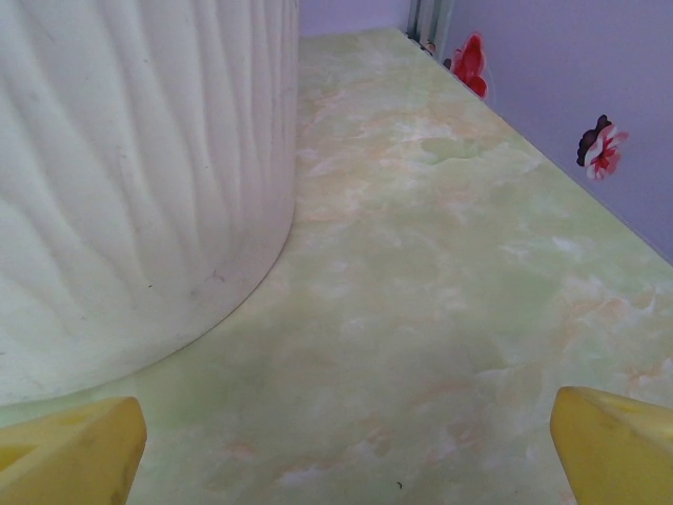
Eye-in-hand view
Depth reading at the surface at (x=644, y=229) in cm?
28.4 cm
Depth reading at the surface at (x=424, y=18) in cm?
43.6 cm
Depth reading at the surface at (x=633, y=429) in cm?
6.9 cm
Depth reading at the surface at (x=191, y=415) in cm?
15.2 cm
